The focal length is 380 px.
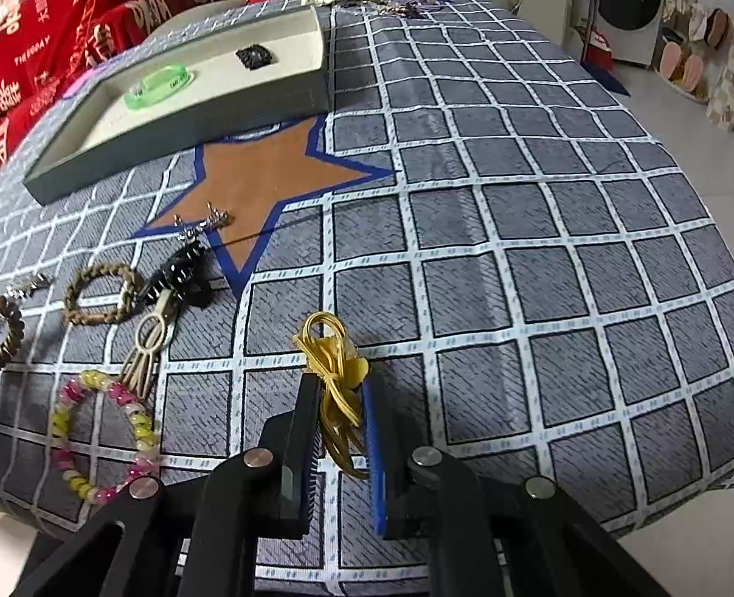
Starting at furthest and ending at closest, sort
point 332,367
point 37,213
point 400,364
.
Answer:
point 37,213 → point 400,364 → point 332,367

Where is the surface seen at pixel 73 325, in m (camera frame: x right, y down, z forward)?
(-0.170, 0.017, 0.169)

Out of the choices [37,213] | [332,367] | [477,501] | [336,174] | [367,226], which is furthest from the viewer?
[37,213]

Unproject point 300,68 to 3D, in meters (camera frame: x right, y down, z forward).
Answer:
(-0.056, -0.206, 0.286)

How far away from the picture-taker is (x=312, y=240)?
18.0 cm

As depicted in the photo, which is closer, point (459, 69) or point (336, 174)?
point (336, 174)

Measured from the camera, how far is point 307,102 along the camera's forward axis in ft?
0.752

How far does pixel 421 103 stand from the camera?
23.3 cm

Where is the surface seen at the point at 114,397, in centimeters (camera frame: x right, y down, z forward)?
(-11.5, 4.6, 13.9)

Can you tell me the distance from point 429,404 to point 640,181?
0.188m

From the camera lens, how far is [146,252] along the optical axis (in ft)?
0.627

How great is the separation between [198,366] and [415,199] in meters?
0.131

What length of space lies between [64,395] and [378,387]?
0.165m

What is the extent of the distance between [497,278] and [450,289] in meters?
0.022

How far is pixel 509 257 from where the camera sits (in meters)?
0.162

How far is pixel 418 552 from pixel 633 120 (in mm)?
308

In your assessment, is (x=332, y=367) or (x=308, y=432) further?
(x=332, y=367)

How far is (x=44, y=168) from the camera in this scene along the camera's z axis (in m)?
0.245

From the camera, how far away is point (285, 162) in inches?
8.40

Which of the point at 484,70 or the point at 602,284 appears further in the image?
the point at 484,70

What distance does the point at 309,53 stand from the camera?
30.5 centimetres

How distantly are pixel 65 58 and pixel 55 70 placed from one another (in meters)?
0.091

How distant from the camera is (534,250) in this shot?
162 millimetres
